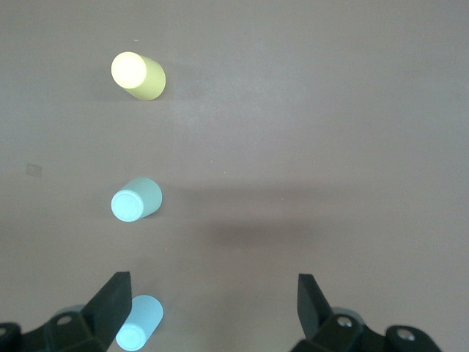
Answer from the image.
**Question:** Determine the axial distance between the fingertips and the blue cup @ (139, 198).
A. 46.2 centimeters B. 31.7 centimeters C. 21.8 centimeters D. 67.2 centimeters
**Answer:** B.

